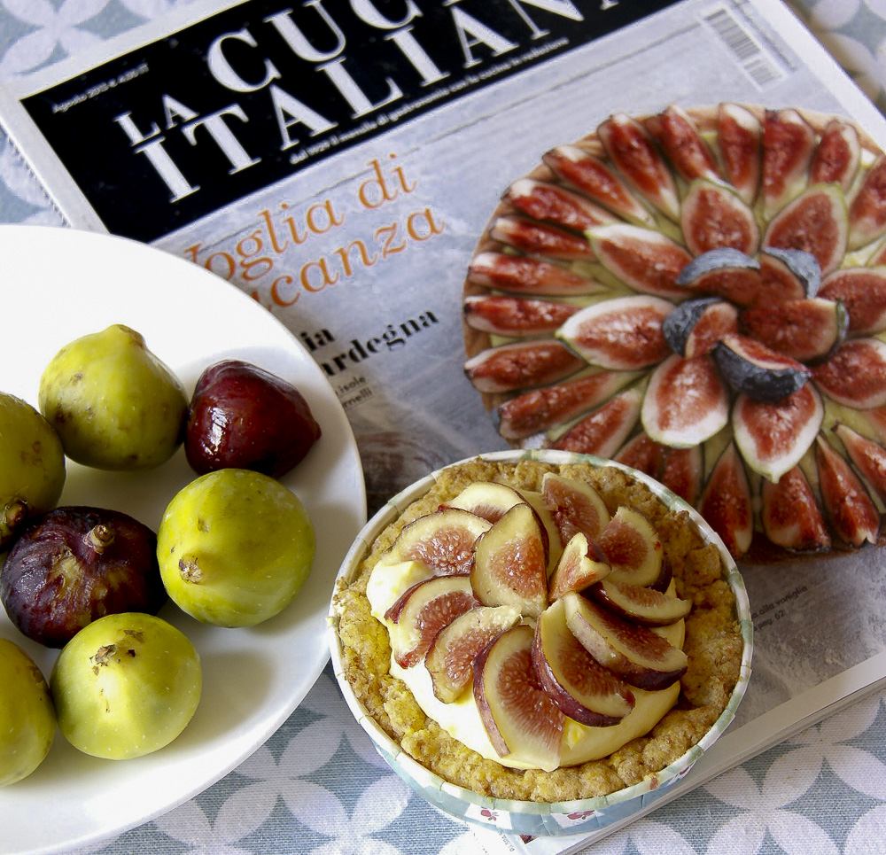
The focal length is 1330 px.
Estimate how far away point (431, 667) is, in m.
0.337
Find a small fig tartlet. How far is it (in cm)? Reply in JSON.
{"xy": [543, 629], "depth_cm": 33.1}
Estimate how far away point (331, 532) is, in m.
0.400
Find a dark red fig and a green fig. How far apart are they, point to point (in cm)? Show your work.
Dark red fig: pixel (248, 422), depth ~ 38.7 cm
Green fig: pixel (235, 547), depth ~ 36.0 cm
Gap across the image ~ 3.4 cm
Depth gap = 38.7 - 36.0 = 2.7 cm
Straight-line distance = sqrt(gap across the image**2 + depth gap**2) = sqrt(3.4**2 + 2.7**2) = 4.3 cm
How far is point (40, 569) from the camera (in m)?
0.367
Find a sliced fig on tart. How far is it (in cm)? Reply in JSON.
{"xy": [517, 700], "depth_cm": 33.1}
